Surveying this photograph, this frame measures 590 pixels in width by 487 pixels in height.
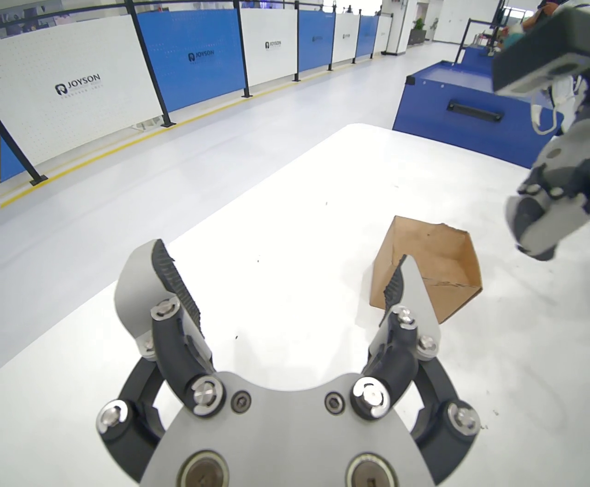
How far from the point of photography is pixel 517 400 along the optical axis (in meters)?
0.194

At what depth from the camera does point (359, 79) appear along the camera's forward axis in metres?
4.018

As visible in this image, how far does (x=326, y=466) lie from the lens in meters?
0.049

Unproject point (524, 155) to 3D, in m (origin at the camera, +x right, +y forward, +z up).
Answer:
(0.633, 0.535, 0.252)

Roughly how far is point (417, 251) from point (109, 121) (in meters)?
2.985

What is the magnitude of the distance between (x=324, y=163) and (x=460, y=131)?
0.431 metres

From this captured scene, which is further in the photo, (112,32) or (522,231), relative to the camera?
(112,32)

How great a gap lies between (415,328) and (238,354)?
0.653 ft

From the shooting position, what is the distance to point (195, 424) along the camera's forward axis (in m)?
0.055

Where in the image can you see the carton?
(433, 267)

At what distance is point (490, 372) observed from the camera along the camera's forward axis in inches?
8.40

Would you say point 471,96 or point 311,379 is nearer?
point 311,379

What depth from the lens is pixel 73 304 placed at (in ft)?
3.373

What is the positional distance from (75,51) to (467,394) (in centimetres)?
304.0

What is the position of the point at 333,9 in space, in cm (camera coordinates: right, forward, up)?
(85.2, 371.5, 437.0)

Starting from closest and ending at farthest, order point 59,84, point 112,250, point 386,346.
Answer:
point 386,346 < point 112,250 < point 59,84

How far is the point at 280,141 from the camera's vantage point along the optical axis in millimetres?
2186

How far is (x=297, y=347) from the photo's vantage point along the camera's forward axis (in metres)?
0.236
